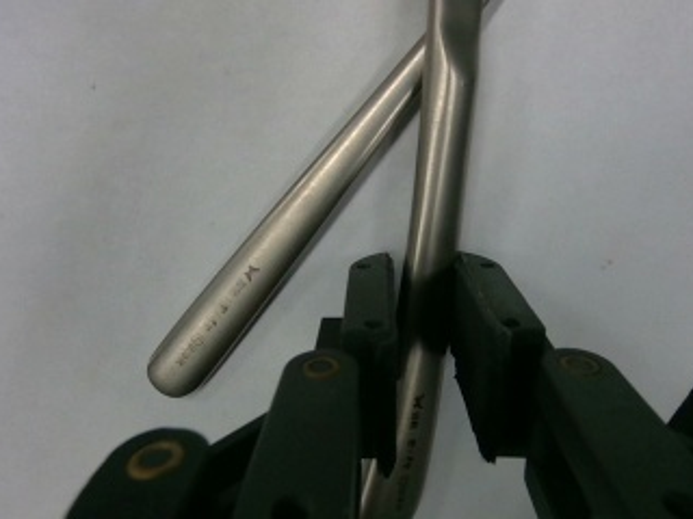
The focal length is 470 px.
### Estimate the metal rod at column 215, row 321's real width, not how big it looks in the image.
My estimate is 1 centimetre.

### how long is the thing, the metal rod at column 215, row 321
Around 10 centimetres, longest side.

